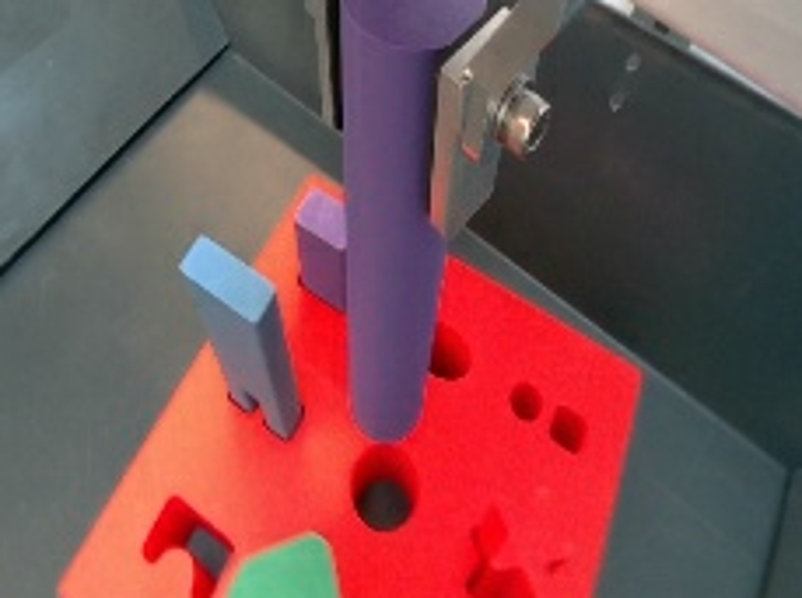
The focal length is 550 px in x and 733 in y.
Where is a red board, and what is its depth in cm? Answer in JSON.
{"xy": [523, 431], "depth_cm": 30.2}
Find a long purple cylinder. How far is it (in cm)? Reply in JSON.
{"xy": [404, 1], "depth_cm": 12.5}
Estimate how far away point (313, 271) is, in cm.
31.9
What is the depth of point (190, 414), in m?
0.303
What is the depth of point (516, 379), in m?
0.315
